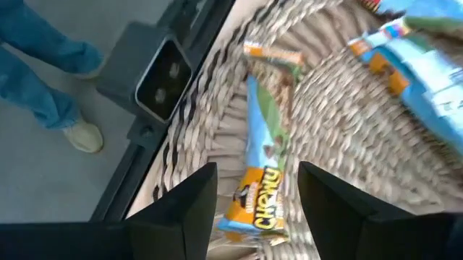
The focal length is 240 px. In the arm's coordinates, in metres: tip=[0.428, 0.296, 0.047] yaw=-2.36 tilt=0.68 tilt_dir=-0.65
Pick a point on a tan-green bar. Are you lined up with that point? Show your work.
Tan-green bar: pixel (260, 173)
Where the gripper would land if lowered vertically: (258, 177)
Gap right in the picture ≈ 0.001 m
Gap up in the picture ≈ 0.003 m
Picture right, in the arm's axes = (cos(yaw), sin(yaw)) = (cos(-2.36), sin(-2.36)) = (-0.710, -0.704)
Picture up, in the arm's axes = (-sin(yaw), cos(yaw)) = (0.704, -0.710)
Move = gap right × picture right + gap up × picture up = 0.001 × (-0.710, -0.704) + 0.003 × (0.704, -0.710) = (0.001, -0.003) m
Goal = tip + move = (0.428, 0.296) + (0.001, -0.003) = (0.429, 0.293) m
Length of the move = √(0.001² + (-0.003)²) = 0.003 m
Lined up (within 0.02 m)? 0.003 < 0.02, so yes
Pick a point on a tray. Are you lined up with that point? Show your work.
Tray: pixel (339, 137)
Where the gripper would land if lowered vertically: (258, 177)
Gap right in the picture ≈ 0.054 m
Gap up in the picture ≈ 0.028 m
Picture right, in the arm's axes = (cos(yaw), sin(yaw)) = (cos(-2.36), sin(-2.36)) = (-0.710, -0.704)
Picture up, in the arm's axes = (-sin(yaw), cos(yaw)) = (0.704, -0.710)
Move = gap right × picture right + gap up × picture up = 0.054 × (-0.710, -0.704) + 0.028 × (0.704, -0.710) = (-0.019, -0.058) m
Goal = tip + move = (0.428, 0.296) + (-0.019, -0.058) = (0.409, 0.238) m
Length of the move = √((-0.019)² + (-0.058)²) = 0.061 m
Lined up (within 0.02 m)? 0.061 ≥ 0.02, so no
